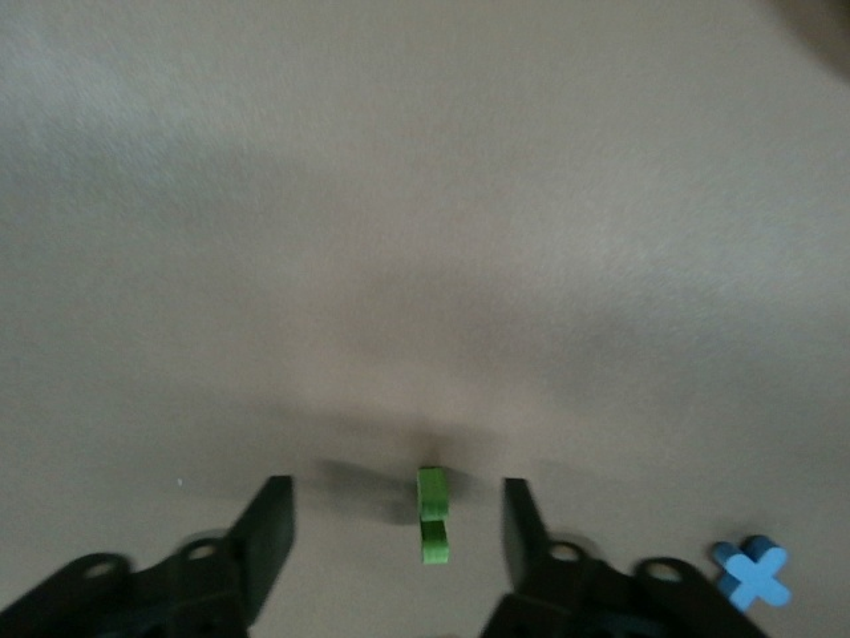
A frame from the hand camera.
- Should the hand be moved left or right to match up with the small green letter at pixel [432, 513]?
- Looks like right.
